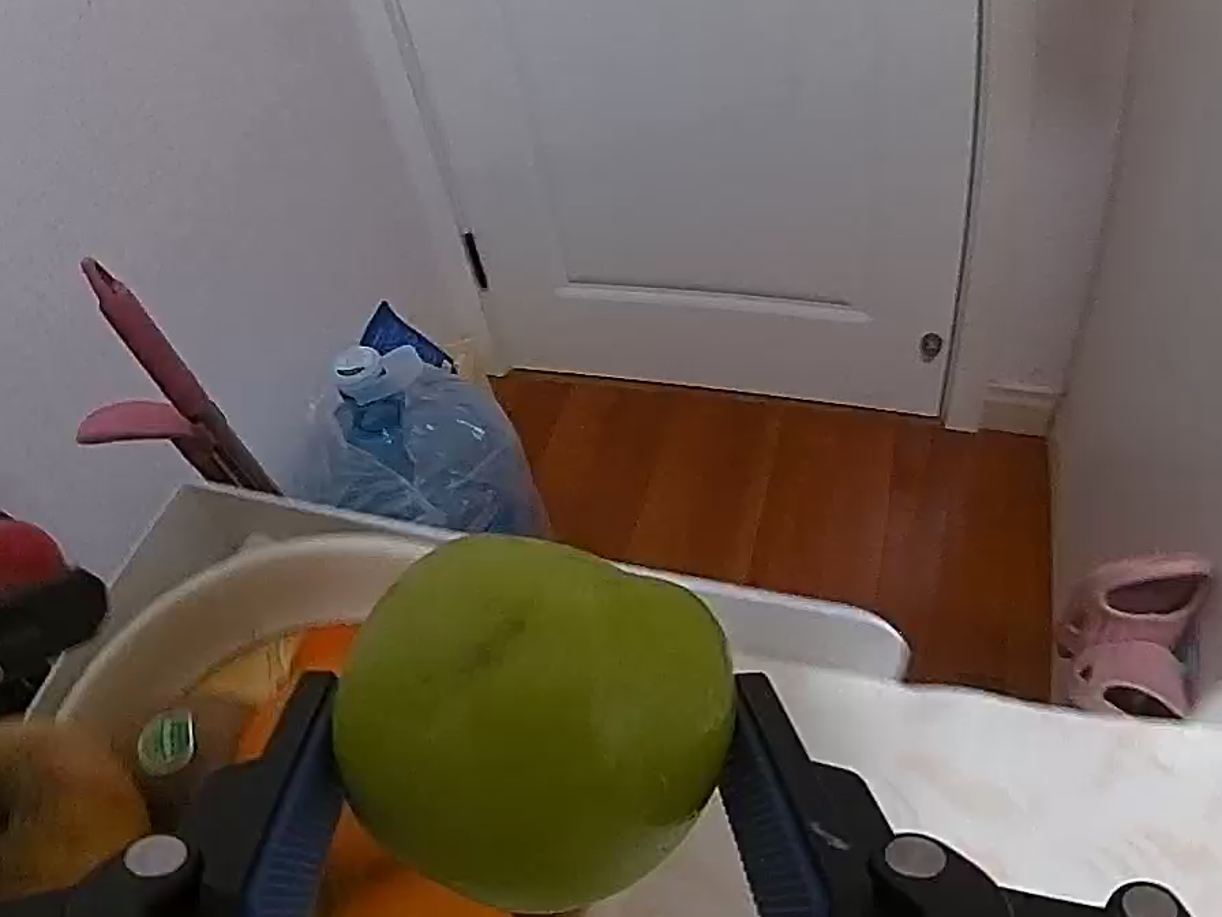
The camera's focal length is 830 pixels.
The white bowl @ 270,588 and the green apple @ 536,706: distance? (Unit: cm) 19.1 cm
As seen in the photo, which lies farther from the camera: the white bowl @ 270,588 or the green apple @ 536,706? the white bowl
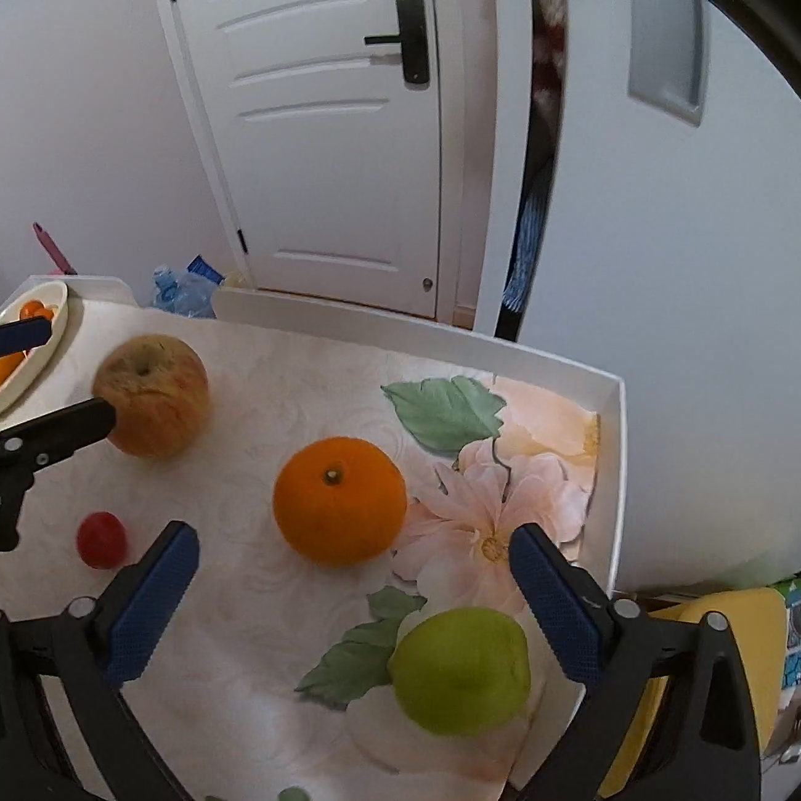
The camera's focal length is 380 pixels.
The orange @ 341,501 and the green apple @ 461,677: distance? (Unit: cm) 7.5 cm
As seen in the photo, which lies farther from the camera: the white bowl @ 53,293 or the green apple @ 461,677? the white bowl
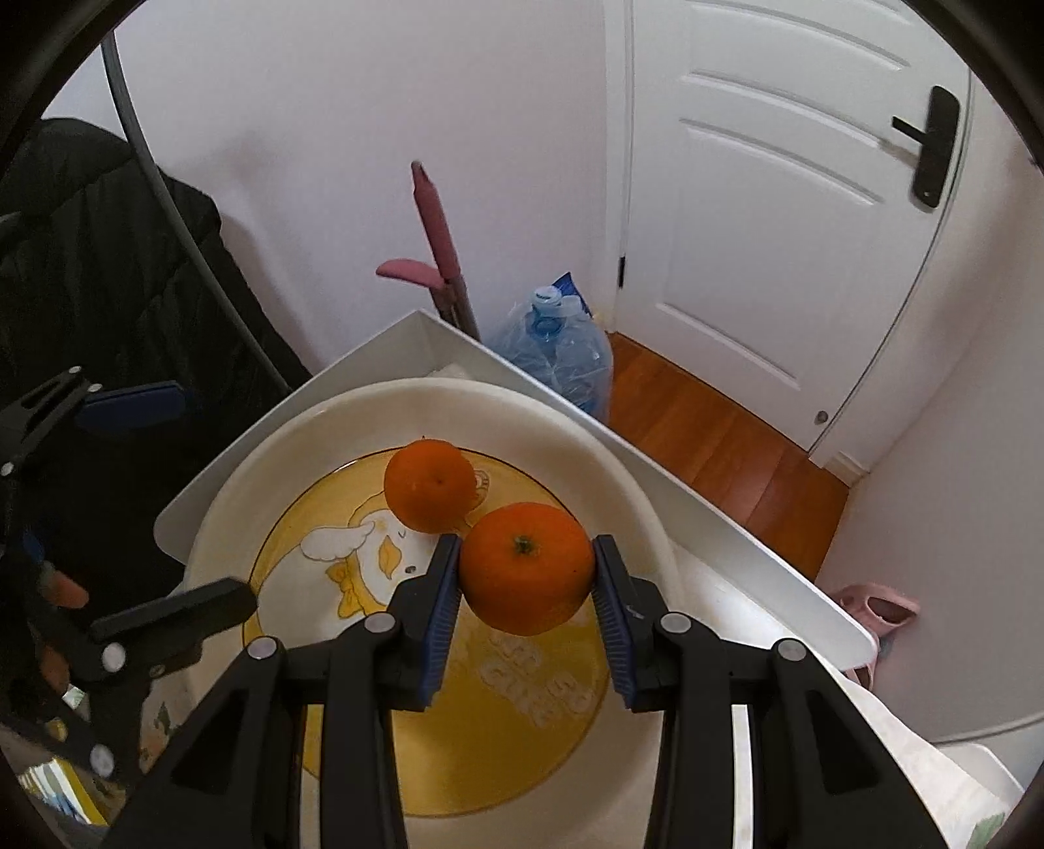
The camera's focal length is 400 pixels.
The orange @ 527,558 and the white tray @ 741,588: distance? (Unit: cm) 9.5 cm
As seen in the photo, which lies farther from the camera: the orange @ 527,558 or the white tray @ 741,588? the white tray
